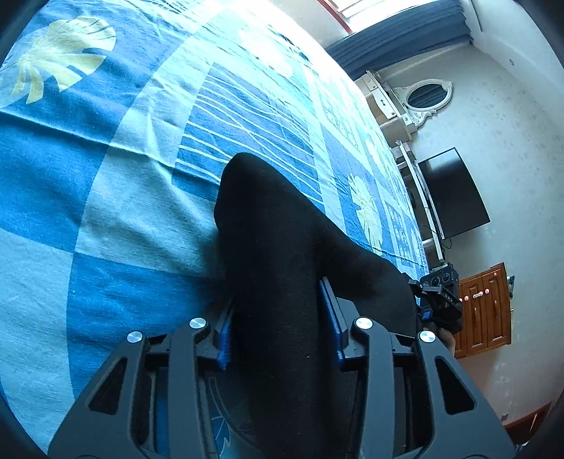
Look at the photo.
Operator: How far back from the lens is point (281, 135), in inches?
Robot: From the lens, point (281, 135) is about 7.5 in away.
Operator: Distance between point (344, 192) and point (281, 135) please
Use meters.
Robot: Measured point to point, point (344, 192) and point (281, 135) are 0.112 m apart.
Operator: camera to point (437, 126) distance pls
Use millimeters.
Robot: The camera sees point (437, 126) at a depth of 1881 mm.
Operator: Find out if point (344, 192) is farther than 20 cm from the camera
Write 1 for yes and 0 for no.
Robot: 1
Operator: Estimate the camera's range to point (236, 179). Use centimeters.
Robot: Measured from the camera, point (236, 179) is 9.7 cm away.
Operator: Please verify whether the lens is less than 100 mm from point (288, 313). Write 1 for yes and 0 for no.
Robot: 1
